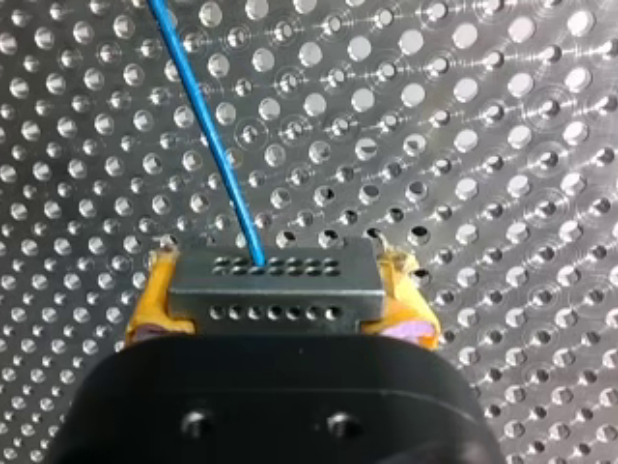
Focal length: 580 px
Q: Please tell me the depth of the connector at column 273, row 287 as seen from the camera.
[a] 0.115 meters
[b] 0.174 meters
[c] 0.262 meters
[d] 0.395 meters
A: a
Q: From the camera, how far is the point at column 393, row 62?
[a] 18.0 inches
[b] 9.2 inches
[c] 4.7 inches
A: b
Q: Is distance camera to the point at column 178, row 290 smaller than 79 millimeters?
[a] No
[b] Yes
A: a
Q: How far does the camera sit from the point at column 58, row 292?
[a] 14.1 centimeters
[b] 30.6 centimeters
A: b
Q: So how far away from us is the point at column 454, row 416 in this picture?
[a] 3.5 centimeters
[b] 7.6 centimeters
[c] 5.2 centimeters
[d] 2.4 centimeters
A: b
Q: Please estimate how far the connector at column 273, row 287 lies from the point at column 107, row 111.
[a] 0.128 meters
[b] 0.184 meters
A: b
